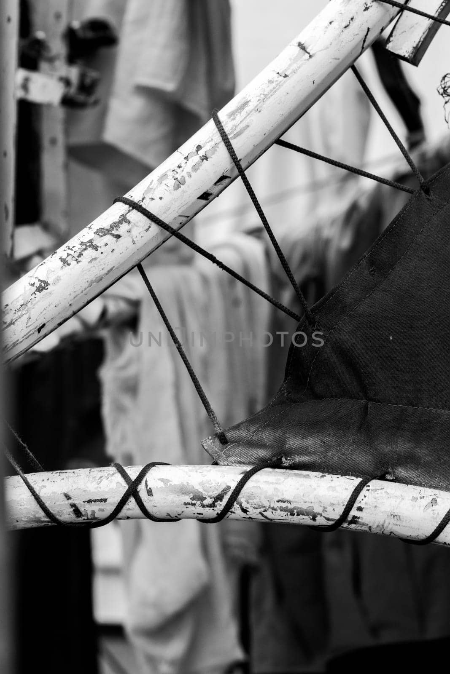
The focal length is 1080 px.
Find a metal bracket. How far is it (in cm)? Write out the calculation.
Position in the image: (58, 87)
Endpoints: (15, 86), (95, 87)
Span in pixels = sqrt((95 - 15)^2 + (87 - 86)^2) = 80 px
Physical span ≈ 8.0 cm
Depth = focal length * physical span / span in pixels = 1080 * 8.0 / 80 = 108.0 cm
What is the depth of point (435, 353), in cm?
73.4
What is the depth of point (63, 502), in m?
0.72
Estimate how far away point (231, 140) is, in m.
0.72
